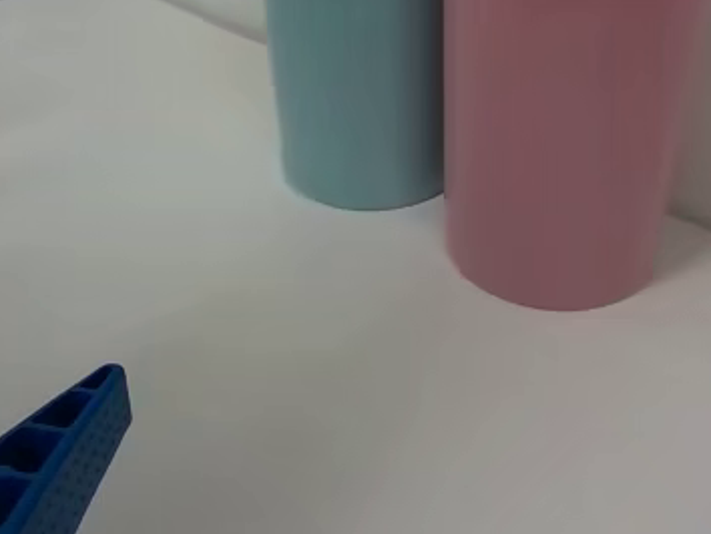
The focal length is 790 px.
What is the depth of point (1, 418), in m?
0.429
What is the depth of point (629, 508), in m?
0.382
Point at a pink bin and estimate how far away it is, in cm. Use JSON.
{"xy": [567, 67], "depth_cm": 41.5}
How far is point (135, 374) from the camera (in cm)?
45.7
